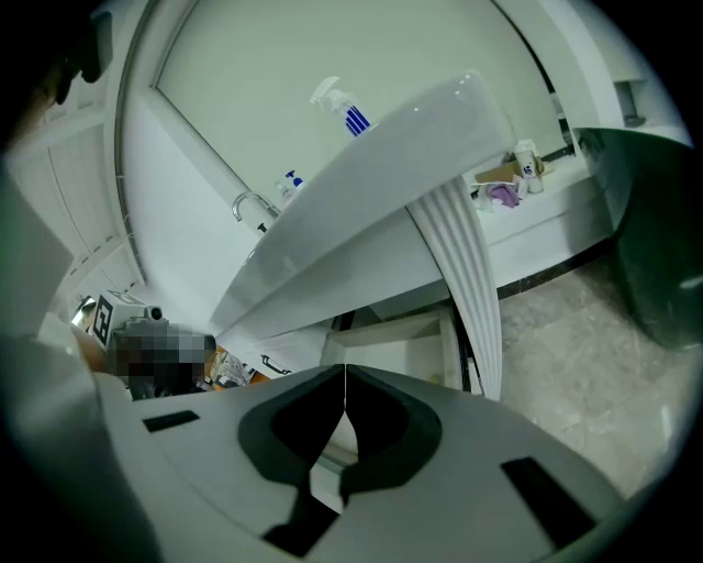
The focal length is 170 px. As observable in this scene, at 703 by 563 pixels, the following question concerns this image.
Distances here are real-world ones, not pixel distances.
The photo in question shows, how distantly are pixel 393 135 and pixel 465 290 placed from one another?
0.530 ft

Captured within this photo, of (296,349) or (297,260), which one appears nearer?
(297,260)

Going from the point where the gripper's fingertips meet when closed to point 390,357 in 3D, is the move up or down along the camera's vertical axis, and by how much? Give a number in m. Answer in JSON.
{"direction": "down", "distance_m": 0.085}

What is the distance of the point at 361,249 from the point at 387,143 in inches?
3.80

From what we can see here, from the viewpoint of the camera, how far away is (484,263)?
0.13 meters

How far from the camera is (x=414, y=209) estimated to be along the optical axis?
11.8 centimetres

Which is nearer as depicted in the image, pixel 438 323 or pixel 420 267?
pixel 420 267

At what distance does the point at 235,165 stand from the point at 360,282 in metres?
1.09

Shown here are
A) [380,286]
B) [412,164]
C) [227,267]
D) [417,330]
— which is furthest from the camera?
[227,267]

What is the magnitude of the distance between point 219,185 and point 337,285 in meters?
0.98

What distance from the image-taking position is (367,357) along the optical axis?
0.33m

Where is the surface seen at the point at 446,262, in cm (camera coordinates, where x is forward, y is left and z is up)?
(14.3, -9.4, 2.2)

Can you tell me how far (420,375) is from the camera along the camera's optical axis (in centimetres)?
24.2

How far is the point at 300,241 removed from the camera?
12.4 centimetres

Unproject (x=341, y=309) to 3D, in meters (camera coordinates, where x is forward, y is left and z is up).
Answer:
(0.231, 0.009, -0.033)

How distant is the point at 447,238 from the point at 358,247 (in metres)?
0.08

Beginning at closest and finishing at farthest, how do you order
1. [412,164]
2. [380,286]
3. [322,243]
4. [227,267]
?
[412,164] → [322,243] → [380,286] → [227,267]

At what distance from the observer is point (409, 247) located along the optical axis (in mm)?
145

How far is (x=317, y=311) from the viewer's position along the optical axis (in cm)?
24.7

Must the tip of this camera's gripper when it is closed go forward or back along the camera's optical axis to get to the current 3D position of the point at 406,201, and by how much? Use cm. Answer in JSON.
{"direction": "back", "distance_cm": 2.0}

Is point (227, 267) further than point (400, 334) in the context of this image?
Yes

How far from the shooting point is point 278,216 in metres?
0.12

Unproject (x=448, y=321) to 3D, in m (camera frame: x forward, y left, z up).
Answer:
(0.209, -0.142, -0.050)

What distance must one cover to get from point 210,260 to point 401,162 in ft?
4.02

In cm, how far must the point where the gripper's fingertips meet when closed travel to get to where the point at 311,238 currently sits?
9.2

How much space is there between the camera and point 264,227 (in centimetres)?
65.5

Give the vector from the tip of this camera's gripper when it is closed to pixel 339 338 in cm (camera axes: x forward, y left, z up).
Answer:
(24.4, 0.9, -6.1)
